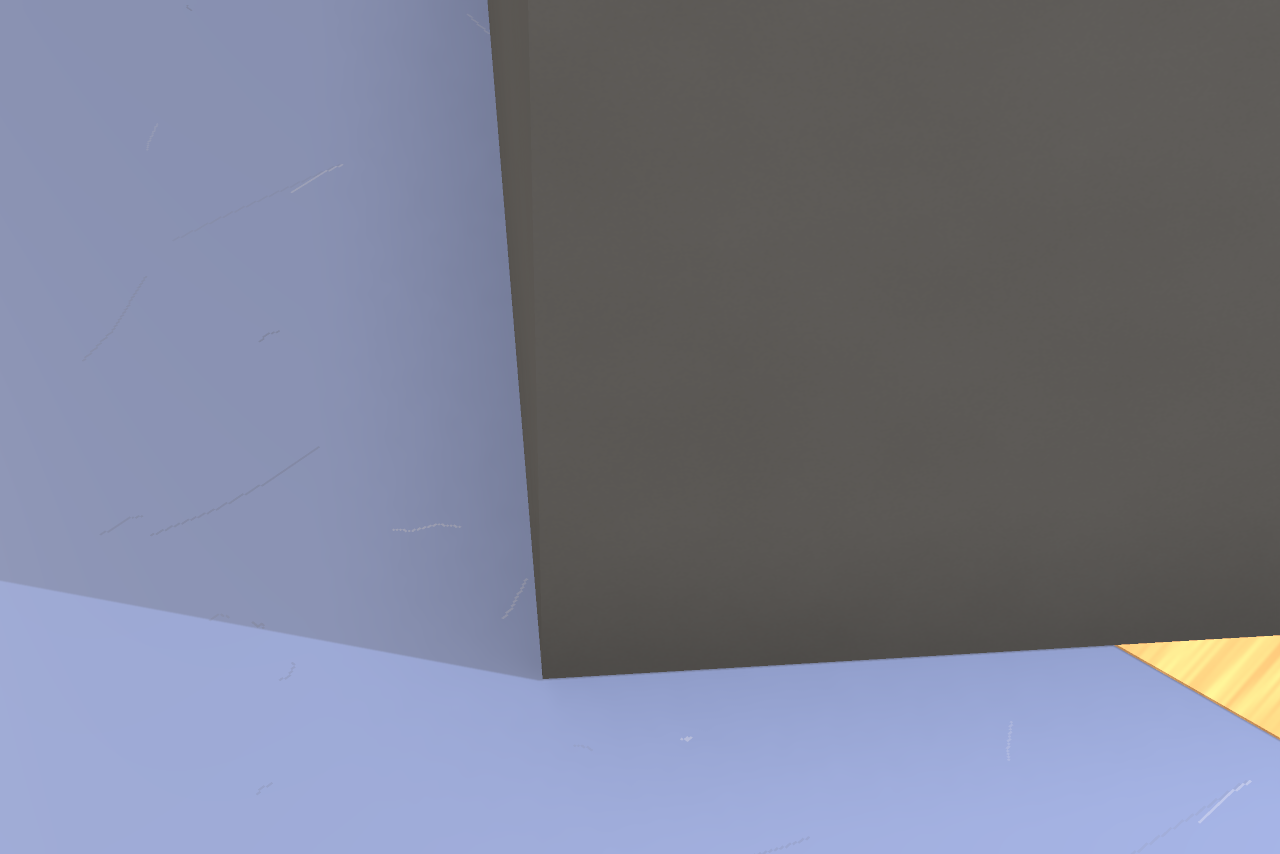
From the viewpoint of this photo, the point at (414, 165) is 0.64m away.
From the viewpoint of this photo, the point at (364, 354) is 0.60m away.
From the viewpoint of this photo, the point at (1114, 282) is 0.48m away.
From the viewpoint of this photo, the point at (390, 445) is 0.58m away.
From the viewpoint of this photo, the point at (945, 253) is 0.48m away.
